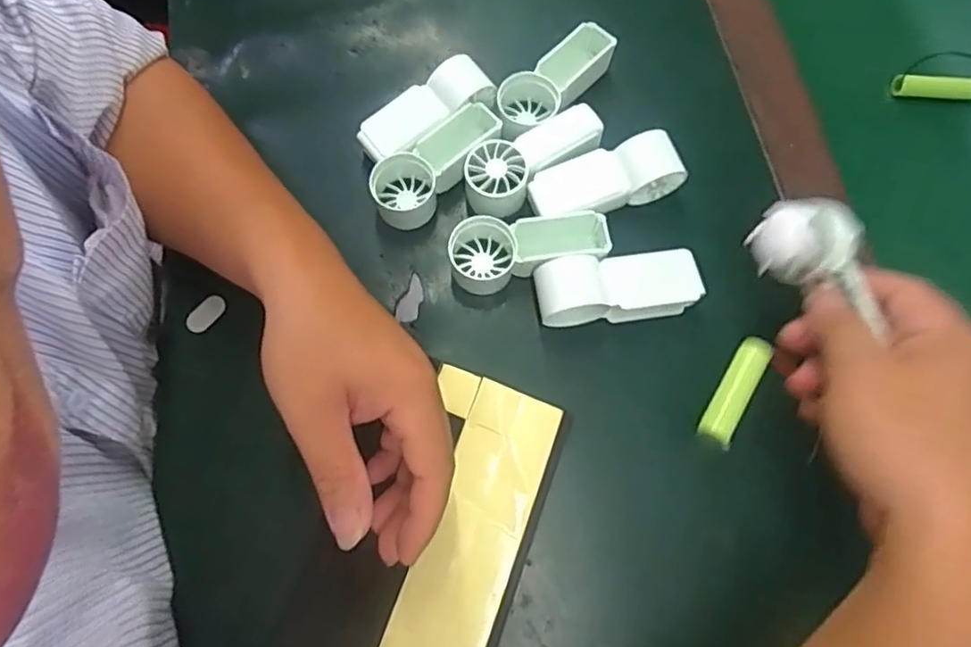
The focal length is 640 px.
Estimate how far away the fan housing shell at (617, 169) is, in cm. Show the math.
Edge pixels: (532, 208), (679, 154)
True size ≈ 9.8 cm
Size in the image = √((679 − 532)² + (208 − 154)²) = 157 px
Depth = focal length × true size ÷ size in the image = 640 × 9.8 ÷ 157 = 39.9 cm
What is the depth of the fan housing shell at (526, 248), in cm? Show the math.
Edge pixels: (450, 263), (608, 229)
True size ≈ 9.9 cm
Size in the image = √((608 − 450)² + (263 − 229)²) = 162 px
Depth = focal length × true size ÷ size in the image = 640 × 9.9 ÷ 162 = 39.1 cm
